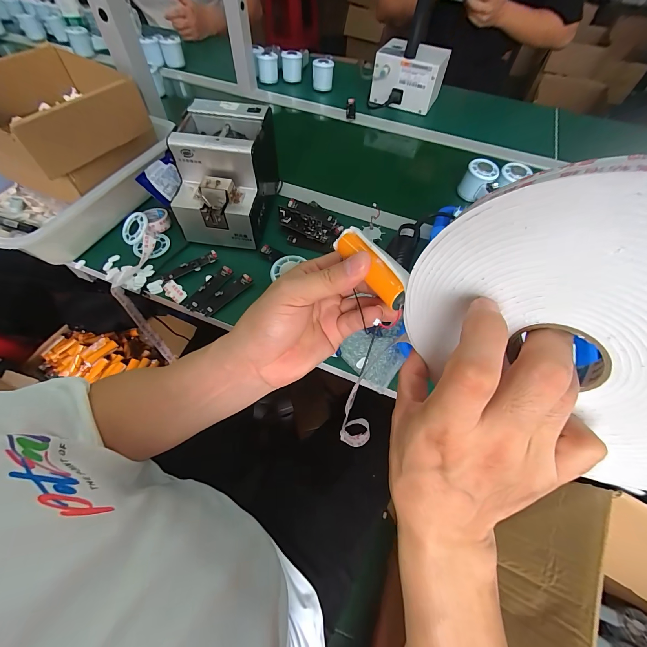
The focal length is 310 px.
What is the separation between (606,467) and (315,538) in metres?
0.397

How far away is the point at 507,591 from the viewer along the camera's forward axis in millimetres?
361

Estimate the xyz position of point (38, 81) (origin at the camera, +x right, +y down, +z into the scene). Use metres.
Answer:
(-0.463, -0.394, 0.498)

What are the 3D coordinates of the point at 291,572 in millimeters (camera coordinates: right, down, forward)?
(-42, 334, 411)

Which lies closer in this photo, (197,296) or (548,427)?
(548,427)

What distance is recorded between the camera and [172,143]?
1.421 feet

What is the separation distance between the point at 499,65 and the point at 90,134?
1.356 m

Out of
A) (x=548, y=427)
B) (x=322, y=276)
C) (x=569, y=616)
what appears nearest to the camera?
(x=548, y=427)

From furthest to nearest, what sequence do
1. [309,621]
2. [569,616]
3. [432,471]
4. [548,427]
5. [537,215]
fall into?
[309,621]
[569,616]
[432,471]
[548,427]
[537,215]

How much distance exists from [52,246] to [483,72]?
146.3 cm

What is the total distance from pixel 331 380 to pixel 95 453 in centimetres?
76.6

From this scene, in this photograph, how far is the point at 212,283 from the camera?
0.481 metres

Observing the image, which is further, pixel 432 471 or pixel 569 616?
pixel 569 616

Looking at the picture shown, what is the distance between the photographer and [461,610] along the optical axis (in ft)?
0.602

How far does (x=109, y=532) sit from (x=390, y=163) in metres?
1.019

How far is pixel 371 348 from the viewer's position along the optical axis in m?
0.424

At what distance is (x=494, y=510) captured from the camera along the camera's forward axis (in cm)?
17.6

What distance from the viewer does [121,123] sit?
0.467m

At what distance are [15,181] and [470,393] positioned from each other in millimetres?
741

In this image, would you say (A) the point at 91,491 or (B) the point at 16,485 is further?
(A) the point at 91,491

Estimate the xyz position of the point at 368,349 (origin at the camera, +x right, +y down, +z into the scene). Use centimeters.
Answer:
(6.2, 3.5, 42.0)

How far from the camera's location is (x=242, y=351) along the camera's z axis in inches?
9.40

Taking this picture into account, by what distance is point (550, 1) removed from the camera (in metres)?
0.890
